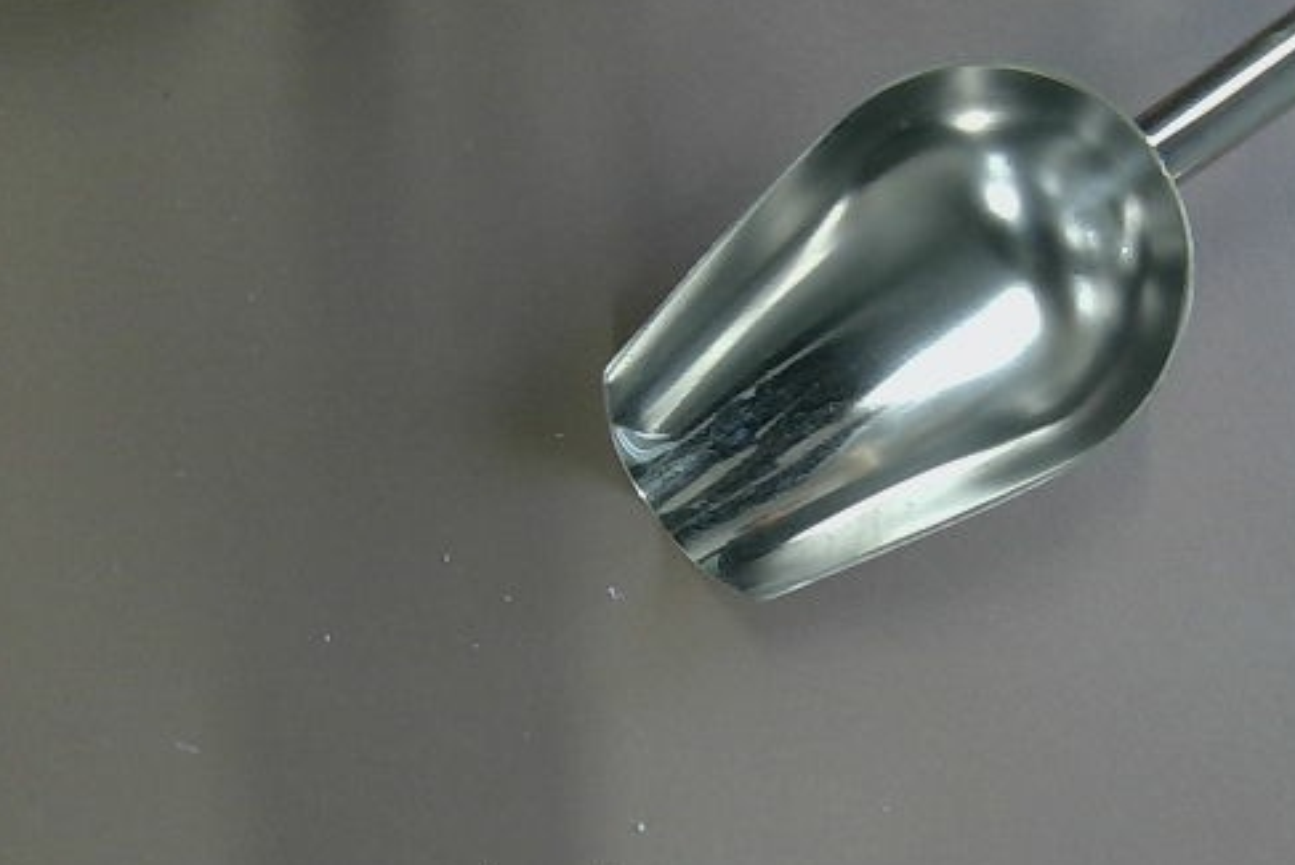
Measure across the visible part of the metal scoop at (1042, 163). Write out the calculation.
Real span ≈ 7.7 cm
Endpoints: (949, 70), (1188, 309)
Span in pixels = √((1188 - 949)² + (309 - 70)²) = 338 px
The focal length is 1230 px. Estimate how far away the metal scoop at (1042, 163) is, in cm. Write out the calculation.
Distance = focal length · real span / span in pixels = 1230 · 7.7 / 338 = 28.0 cm
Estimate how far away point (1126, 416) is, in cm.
28.6
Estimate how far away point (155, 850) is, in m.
0.323
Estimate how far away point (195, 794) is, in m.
0.323
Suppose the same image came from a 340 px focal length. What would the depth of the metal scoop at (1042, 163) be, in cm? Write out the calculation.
Distance = focal length · real span / span in pixels = 340 · 7.7 / 338 = 7.7 cm
